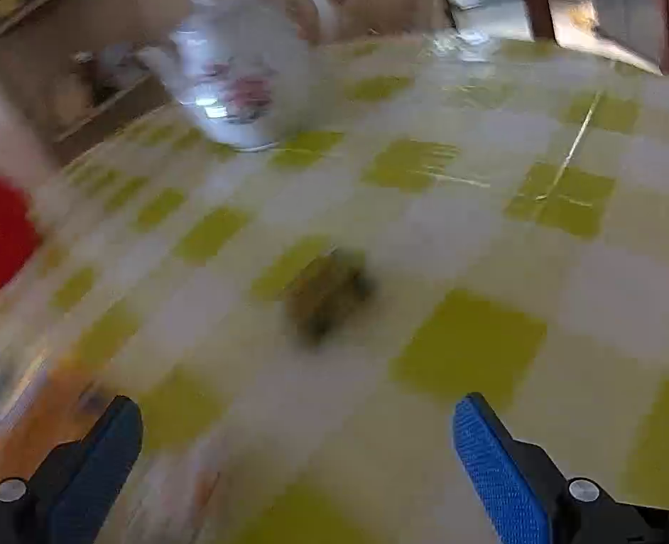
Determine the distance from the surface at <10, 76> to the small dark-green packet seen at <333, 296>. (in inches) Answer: 45.6 in
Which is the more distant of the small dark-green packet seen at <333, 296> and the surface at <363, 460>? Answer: the small dark-green packet seen at <333, 296>
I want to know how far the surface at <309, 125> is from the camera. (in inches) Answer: 16.1 in
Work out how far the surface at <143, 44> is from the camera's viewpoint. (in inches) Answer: 41.9 in
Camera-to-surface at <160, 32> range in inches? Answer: 41.7 in
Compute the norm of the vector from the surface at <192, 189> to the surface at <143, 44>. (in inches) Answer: 38.4 in
